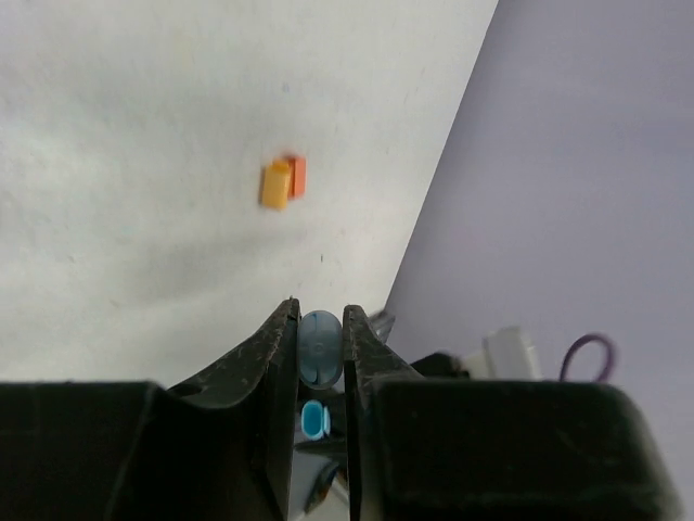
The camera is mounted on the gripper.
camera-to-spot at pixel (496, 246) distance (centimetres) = 74.6
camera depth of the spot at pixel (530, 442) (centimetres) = 3.1
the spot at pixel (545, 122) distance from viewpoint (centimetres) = 66.9
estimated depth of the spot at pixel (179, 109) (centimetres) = 29.8
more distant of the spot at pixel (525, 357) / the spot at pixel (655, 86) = spot at pixel (655, 86)
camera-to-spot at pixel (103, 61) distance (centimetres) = 24.6
